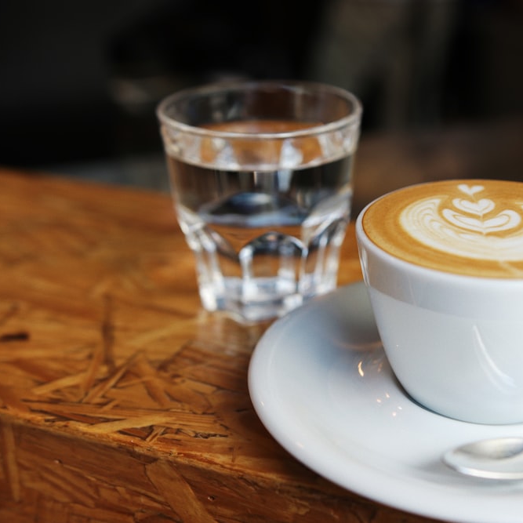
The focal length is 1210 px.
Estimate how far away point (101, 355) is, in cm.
44.7
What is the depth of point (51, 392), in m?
0.423
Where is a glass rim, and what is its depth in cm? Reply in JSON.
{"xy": [255, 86], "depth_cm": 50.0}
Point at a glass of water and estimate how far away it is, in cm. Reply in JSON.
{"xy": [263, 190], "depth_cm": 46.4}
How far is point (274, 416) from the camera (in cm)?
36.4
